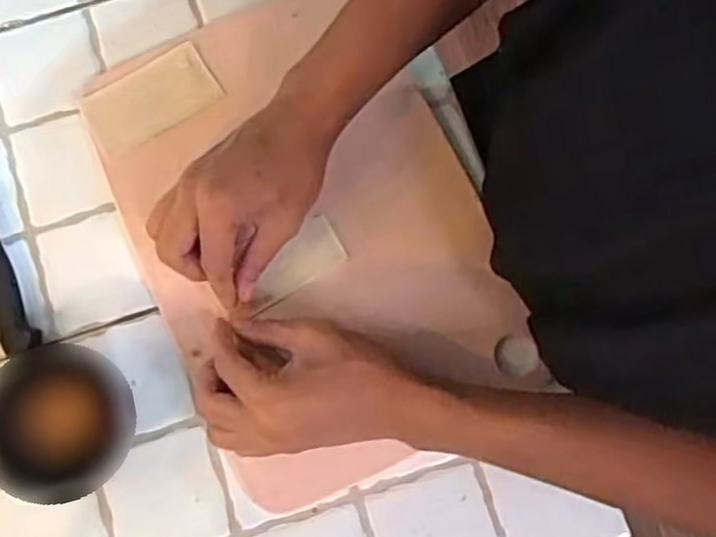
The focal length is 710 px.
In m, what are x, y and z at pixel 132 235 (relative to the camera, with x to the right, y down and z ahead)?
(-0.163, -0.024, 0.504)

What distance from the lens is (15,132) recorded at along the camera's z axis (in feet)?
1.720

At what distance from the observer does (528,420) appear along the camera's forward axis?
408 mm

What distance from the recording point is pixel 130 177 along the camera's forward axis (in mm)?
513

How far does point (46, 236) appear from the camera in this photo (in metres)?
0.508

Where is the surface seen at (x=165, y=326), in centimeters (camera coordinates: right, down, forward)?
(-13.5, 4.1, 49.2)

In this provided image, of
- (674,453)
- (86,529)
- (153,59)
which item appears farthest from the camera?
(153,59)

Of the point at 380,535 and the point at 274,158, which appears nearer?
the point at 274,158

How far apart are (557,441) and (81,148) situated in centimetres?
38.8

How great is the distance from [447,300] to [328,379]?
11.3 centimetres

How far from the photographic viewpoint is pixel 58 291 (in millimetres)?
501

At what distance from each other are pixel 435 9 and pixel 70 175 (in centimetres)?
28.9

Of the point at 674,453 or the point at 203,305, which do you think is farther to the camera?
the point at 203,305

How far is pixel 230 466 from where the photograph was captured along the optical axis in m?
0.478

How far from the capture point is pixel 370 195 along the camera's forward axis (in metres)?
0.502

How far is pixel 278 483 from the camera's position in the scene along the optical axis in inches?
18.72

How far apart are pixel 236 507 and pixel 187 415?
2.77 inches

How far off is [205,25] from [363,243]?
0.691 ft

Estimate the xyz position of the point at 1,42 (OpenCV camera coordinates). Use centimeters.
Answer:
(-27.7, -17.6, 54.0)

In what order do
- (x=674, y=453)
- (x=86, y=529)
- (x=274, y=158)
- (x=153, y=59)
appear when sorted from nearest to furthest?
(x=674, y=453)
(x=274, y=158)
(x=86, y=529)
(x=153, y=59)

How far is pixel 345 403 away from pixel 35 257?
0.254 m

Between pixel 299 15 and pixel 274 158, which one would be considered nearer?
pixel 274 158

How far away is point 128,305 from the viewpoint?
50.1 cm
